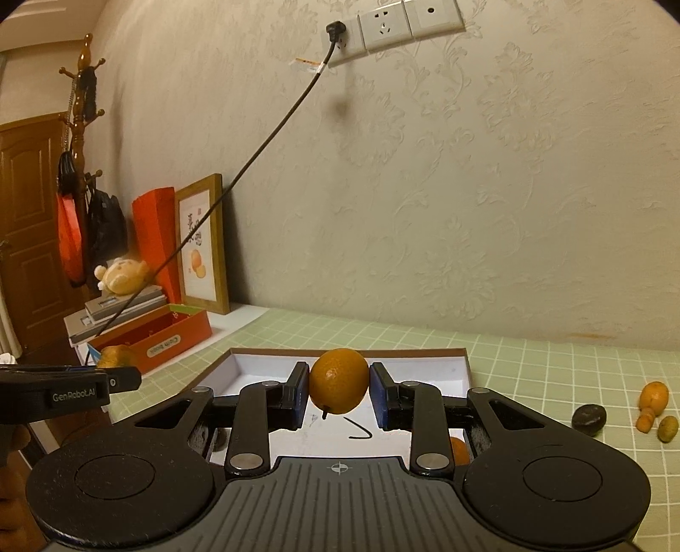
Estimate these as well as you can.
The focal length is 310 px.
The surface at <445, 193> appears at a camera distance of 0.45 meters.
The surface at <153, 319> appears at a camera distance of 0.66 meters.
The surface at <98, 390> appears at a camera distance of 0.14 meters.
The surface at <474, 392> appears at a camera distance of 0.09 meters.
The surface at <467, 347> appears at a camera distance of 0.43 meters.
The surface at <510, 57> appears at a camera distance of 0.31 meters.
